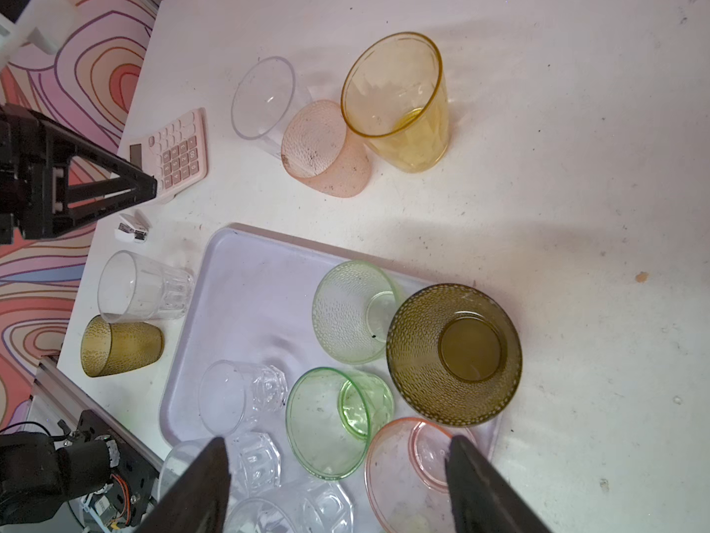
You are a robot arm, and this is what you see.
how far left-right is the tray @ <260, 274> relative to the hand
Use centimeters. 8.4 centimeters left.
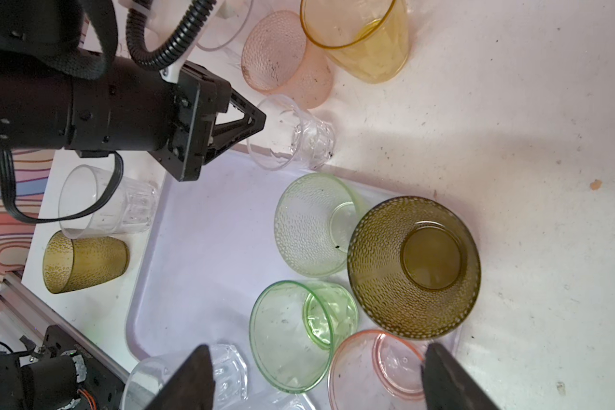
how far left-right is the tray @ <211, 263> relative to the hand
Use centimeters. 11.8 centimeters left.
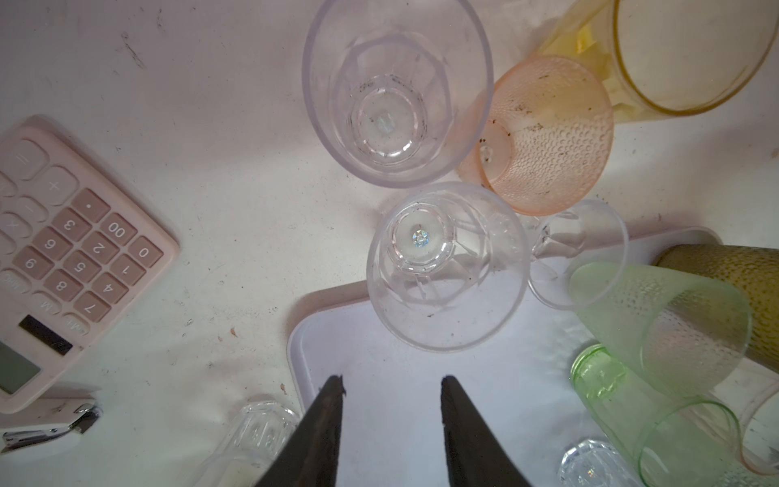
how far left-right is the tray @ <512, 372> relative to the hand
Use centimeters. 11.5 centimeters right.
